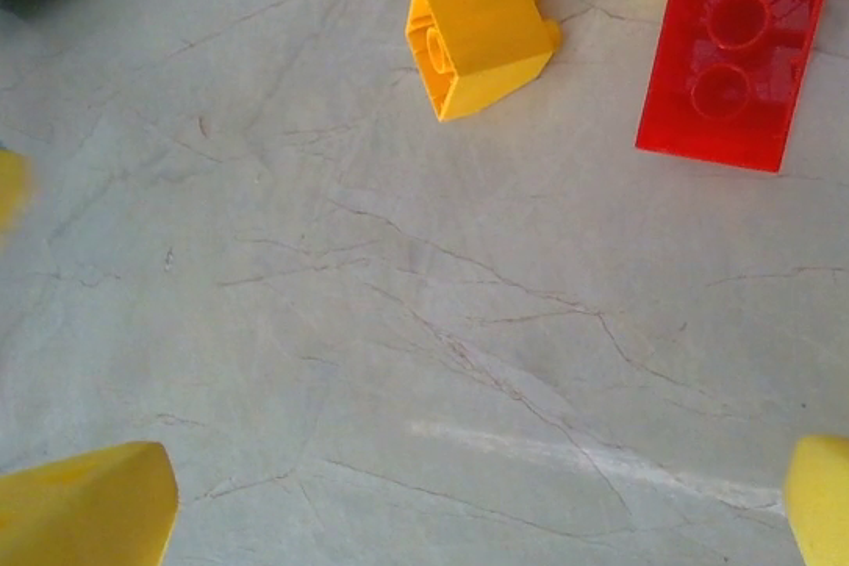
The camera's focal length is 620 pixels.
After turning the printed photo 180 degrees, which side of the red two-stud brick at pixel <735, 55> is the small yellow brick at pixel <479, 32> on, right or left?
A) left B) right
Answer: B
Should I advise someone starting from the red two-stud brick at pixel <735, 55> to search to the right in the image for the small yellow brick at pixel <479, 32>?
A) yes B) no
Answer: B
